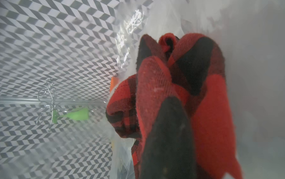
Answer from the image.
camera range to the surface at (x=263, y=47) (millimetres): 90
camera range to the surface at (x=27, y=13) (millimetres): 316
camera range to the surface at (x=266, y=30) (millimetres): 89
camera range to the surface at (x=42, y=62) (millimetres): 465
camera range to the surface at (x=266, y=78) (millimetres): 87
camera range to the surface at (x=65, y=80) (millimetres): 589
